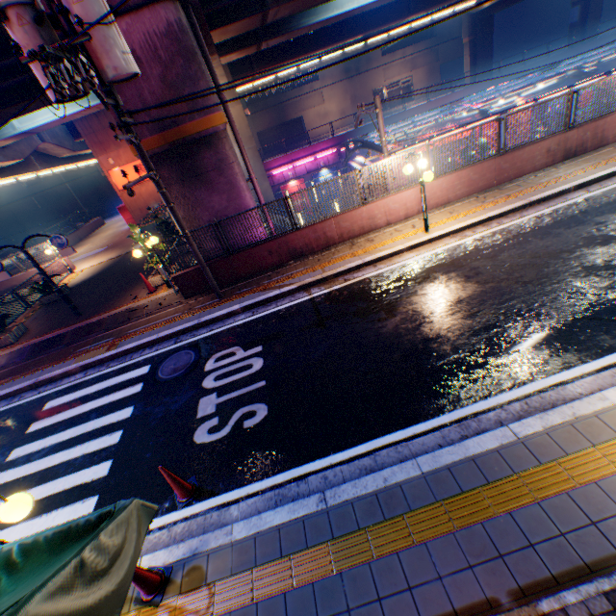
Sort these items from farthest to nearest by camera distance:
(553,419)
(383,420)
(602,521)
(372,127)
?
(372,127), (383,420), (553,419), (602,521)

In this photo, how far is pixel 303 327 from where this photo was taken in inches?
320

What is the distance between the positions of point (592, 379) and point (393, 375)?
9.79 ft

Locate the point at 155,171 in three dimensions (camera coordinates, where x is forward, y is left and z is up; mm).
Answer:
(8453, 4187, 3738)

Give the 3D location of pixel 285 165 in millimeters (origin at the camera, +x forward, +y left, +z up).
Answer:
(30828, 2264, 14306)

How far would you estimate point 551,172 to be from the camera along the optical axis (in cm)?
1087

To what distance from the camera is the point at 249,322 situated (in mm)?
9148

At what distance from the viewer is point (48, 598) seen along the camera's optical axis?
52.1 inches

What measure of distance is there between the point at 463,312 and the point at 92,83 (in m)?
8.93

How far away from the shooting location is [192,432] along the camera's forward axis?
20.7 feet

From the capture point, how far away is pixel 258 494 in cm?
484

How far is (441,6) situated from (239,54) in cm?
2150

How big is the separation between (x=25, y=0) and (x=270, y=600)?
10.8 meters

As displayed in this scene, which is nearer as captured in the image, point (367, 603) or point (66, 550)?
point (66, 550)

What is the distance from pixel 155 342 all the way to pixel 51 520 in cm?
500

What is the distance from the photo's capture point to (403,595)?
3.26 metres

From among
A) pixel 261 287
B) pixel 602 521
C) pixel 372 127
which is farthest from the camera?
pixel 372 127

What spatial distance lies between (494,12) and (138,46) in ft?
137

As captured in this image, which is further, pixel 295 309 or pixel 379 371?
pixel 295 309

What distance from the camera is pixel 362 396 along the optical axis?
5773 mm

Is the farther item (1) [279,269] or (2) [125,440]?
(1) [279,269]

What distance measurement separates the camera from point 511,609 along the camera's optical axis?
2.96 metres

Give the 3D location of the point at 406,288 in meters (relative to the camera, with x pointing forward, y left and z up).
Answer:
(8.17, -2.62, 0.52)
